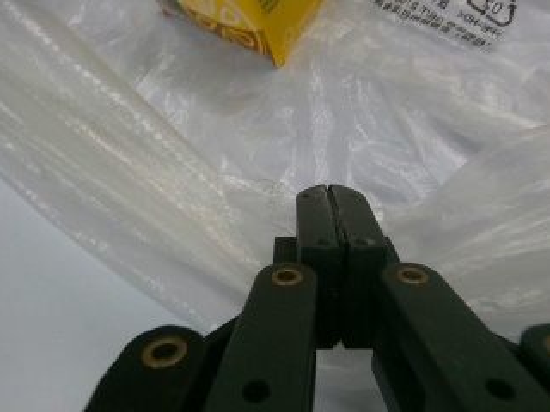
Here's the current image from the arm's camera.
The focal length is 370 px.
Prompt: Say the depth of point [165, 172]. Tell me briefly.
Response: Roughly 4.8 inches.

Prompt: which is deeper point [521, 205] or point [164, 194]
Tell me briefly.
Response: It would be point [164, 194].

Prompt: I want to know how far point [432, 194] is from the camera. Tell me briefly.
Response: The camera is 3.5 inches from point [432, 194].

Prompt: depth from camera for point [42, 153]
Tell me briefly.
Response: 6.1 inches or so.

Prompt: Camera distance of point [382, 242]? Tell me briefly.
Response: Point [382, 242] sits about 3.0 inches away.

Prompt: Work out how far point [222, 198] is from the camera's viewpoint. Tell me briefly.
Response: Point [222, 198] sits about 4.2 inches away.

